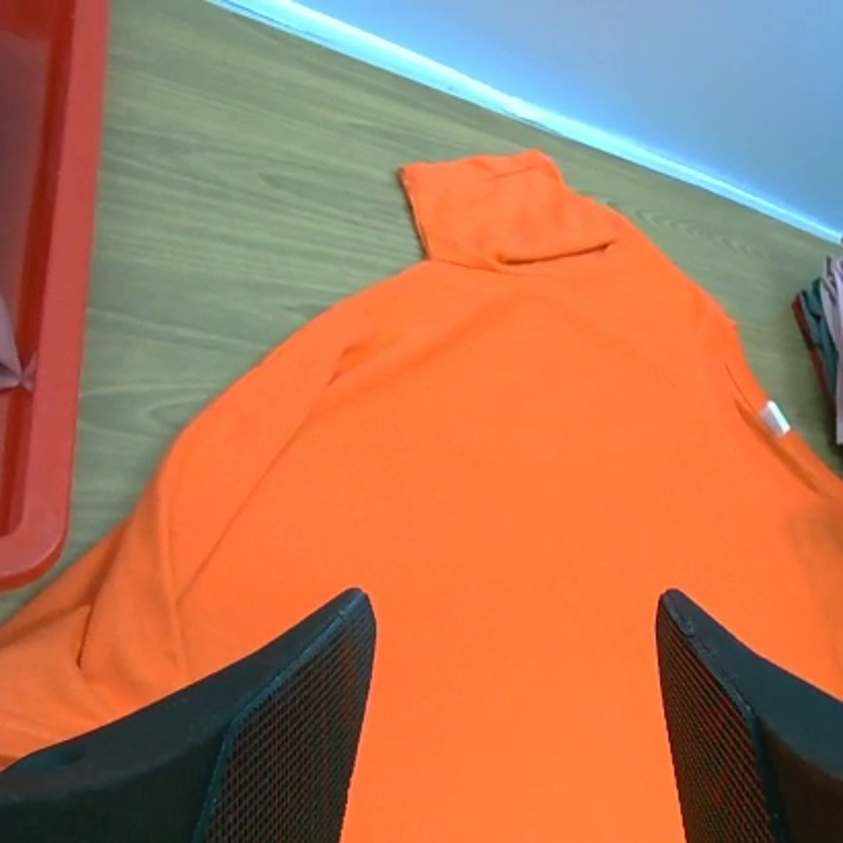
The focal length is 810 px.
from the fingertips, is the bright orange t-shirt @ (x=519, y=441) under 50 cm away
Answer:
yes
